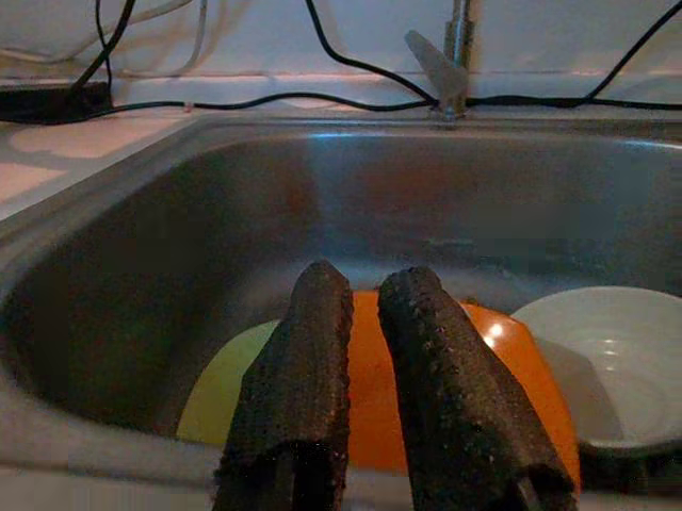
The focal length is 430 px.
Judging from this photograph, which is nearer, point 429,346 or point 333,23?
point 429,346

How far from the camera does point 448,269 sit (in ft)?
1.546

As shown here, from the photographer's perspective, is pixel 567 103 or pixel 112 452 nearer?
pixel 112 452

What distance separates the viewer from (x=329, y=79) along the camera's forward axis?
49.0 cm

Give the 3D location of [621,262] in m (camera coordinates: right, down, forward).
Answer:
(0.275, 0.012, 0.414)

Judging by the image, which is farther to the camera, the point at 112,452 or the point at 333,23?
the point at 333,23

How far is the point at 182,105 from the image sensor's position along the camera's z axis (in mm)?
509

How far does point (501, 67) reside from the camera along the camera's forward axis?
1.538 feet

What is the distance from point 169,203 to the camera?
1.105 ft

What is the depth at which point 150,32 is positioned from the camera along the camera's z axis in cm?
49.2

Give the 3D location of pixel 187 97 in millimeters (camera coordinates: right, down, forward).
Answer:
(-186, -185, 515)

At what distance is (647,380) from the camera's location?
306 mm

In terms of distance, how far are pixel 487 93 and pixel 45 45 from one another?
1.716ft

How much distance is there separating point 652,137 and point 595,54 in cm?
12.8

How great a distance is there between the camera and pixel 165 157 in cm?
36.1

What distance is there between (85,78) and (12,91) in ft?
0.321

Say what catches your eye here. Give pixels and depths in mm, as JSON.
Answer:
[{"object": "faucet", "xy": [454, 54], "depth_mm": 420}]

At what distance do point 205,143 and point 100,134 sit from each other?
0.389 feet
